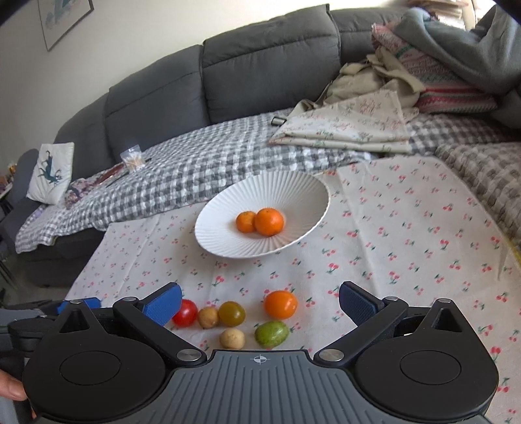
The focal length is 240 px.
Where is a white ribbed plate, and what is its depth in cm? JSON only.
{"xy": [299, 195], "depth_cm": 39.5}
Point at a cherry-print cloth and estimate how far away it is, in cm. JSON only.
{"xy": [402, 228], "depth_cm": 29.5}
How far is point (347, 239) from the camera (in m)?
0.32
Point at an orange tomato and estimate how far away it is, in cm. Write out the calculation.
Location: (281, 304)
Opposite edges: (263, 304), (297, 304)
Size in pixels = 297 - 263 = 34 px
Real size ≈ 3.7 cm
Depth = focal length * real size / size in pixels = 240 * 3.7 / 34 = 26.1 cm
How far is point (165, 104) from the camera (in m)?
0.92
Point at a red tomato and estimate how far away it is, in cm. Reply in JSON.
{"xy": [187, 314], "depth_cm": 26.9}
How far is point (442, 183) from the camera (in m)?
0.31
